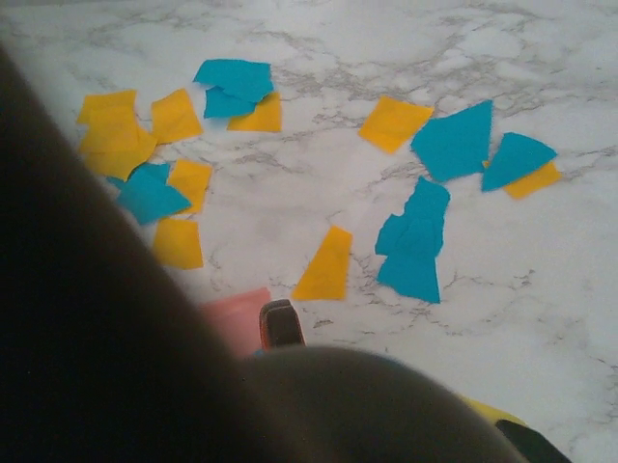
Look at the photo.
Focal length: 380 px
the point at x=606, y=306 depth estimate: 26 cm.
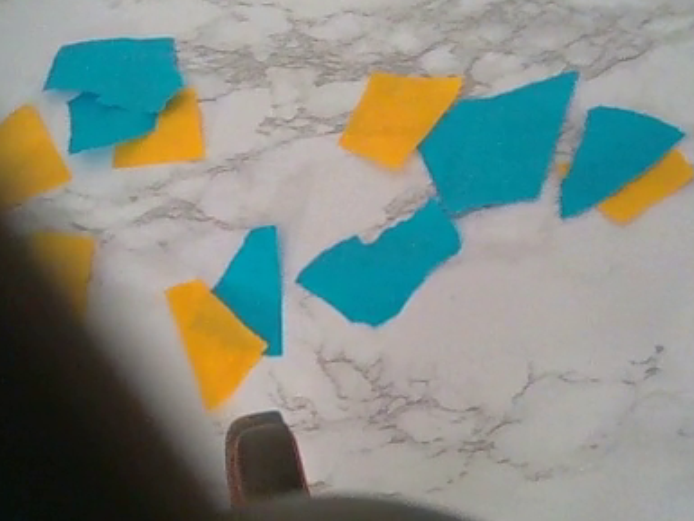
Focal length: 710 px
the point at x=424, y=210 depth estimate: 35 cm.
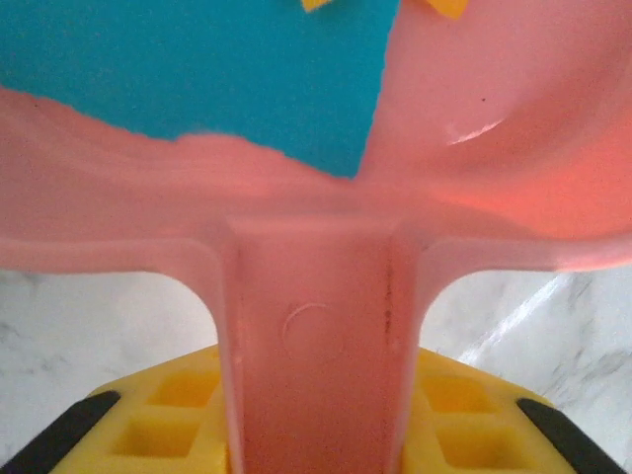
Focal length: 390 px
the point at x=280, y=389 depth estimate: 5 cm.
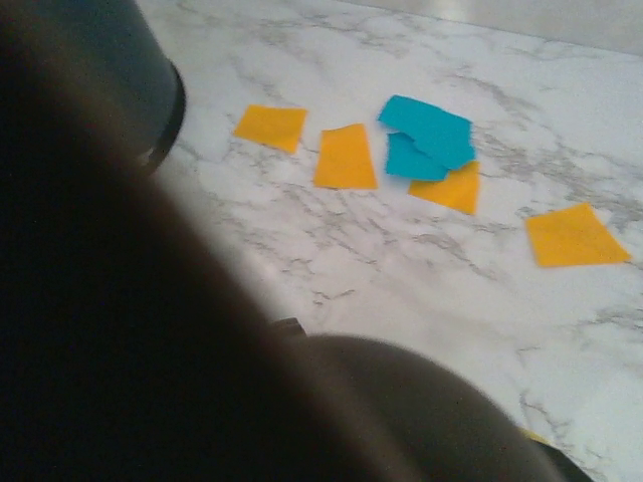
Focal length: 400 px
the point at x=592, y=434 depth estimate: 23 cm.
